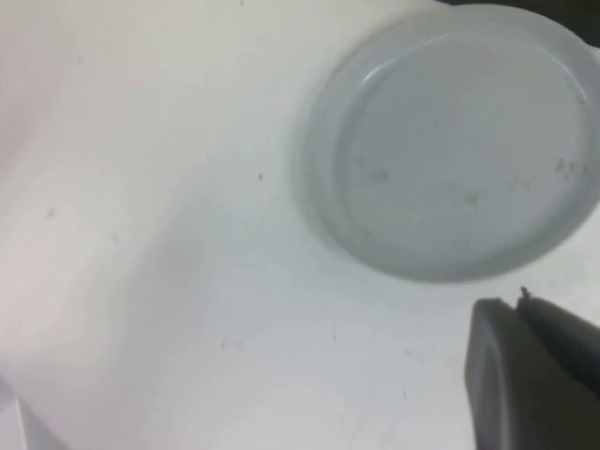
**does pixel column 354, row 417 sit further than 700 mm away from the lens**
no

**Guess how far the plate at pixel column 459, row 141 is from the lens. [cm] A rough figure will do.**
35 cm

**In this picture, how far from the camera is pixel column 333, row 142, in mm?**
388 mm

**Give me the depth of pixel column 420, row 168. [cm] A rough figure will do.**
36 cm

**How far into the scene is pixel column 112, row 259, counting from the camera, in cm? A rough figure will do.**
44 cm

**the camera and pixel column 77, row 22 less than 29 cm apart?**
no

